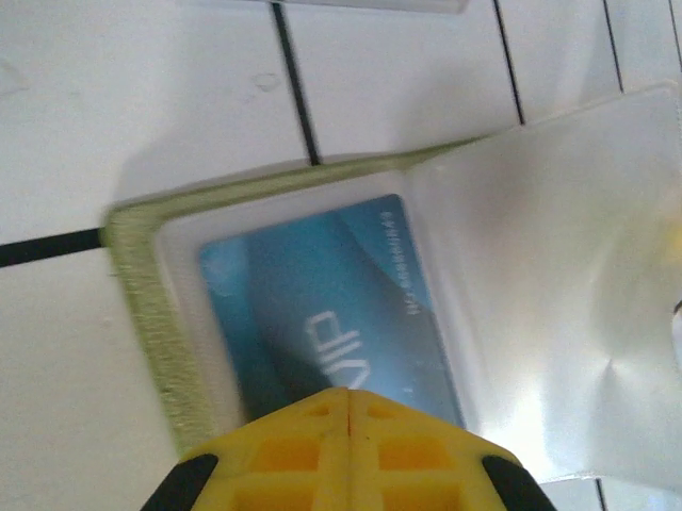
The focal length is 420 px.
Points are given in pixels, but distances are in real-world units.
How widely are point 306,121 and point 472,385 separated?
92mm

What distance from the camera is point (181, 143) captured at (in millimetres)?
91

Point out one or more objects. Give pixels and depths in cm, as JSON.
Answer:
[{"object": "blue VIP credit card", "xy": [321, 309], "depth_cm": 9.6}]

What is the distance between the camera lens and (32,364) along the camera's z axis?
7.3 centimetres

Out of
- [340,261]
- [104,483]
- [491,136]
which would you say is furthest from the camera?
[491,136]

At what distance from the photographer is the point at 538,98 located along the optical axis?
0.17 metres

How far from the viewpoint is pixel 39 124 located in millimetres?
77

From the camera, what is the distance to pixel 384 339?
0.10 m

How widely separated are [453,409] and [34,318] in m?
0.10

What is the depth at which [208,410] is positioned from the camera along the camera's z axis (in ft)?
0.28

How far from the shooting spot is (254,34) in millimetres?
102

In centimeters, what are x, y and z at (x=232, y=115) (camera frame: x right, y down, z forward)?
(-2.5, -3.3, 9.8)

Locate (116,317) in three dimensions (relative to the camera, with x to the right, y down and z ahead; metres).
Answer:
(-0.043, 0.012, 0.081)

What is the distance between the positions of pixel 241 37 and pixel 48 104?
45 millimetres

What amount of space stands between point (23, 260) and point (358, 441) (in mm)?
66

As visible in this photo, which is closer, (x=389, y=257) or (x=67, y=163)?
(x=67, y=163)

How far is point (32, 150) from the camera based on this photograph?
7.6cm

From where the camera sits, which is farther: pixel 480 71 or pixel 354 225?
pixel 480 71
